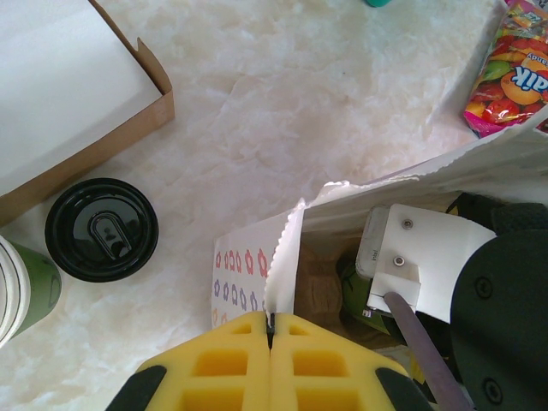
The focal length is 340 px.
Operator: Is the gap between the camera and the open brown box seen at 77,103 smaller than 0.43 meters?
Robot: Yep.
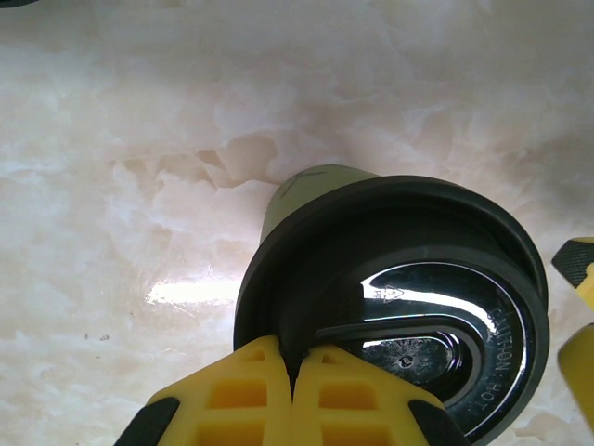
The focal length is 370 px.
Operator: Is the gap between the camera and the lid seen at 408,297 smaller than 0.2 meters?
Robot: Yep.
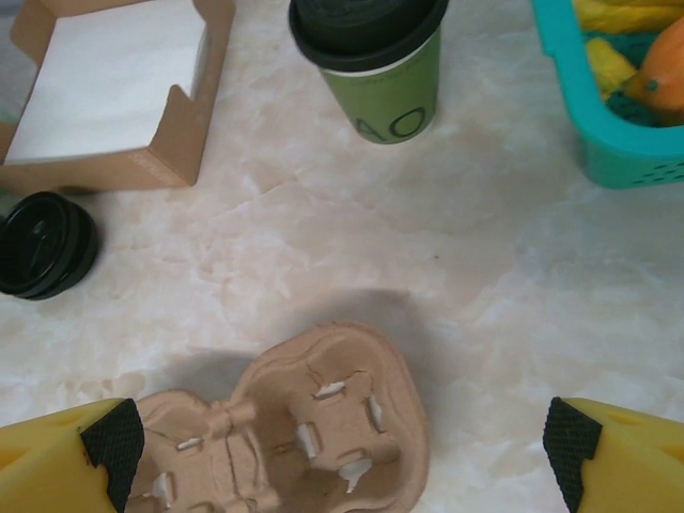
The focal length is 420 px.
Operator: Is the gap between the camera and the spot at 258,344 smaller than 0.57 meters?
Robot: Yep.
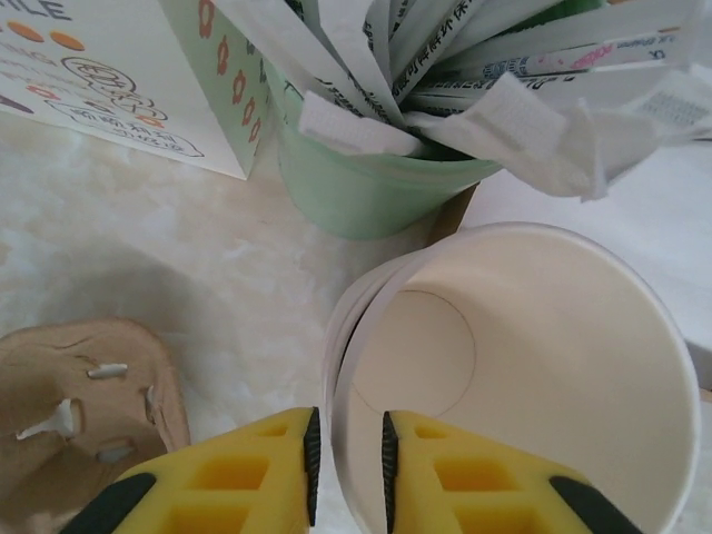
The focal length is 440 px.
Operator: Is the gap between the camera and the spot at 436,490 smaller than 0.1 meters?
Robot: Yep.
